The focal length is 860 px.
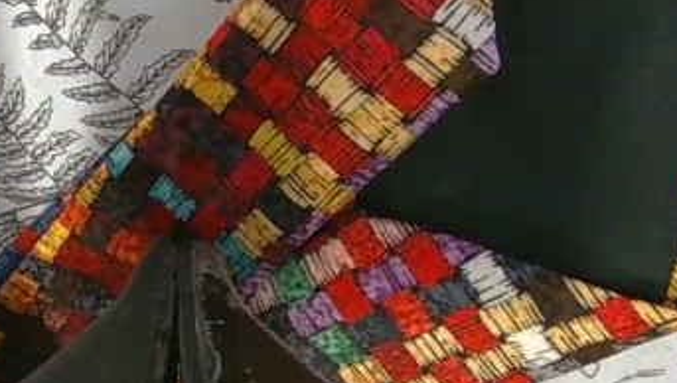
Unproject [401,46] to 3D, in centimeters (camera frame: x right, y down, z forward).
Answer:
(0.9, -2.2, 12.9)

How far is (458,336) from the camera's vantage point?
0.470 ft

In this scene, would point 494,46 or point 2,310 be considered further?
point 2,310

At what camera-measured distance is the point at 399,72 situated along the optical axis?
129 mm

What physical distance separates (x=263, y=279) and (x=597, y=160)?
5.5cm

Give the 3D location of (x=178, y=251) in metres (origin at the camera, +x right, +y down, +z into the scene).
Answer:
(-0.025, 0.010, 0.133)

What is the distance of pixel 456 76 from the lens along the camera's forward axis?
12.7cm

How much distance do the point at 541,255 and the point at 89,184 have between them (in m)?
0.07

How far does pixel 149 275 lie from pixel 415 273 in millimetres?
44

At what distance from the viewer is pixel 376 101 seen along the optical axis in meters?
0.13

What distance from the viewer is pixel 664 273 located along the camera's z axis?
13.6 cm

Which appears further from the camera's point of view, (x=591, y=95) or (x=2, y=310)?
(x=2, y=310)

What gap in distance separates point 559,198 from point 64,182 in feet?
0.28

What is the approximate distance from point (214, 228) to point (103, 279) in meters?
0.03

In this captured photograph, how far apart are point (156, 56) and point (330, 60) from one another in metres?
0.03

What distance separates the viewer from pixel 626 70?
13.1 centimetres

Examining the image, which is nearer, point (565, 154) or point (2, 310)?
point (565, 154)

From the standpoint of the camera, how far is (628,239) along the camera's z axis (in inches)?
5.36

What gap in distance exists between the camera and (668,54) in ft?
0.42

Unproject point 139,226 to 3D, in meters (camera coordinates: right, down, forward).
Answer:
(-0.035, 0.006, 0.146)

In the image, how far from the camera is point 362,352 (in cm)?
14.7
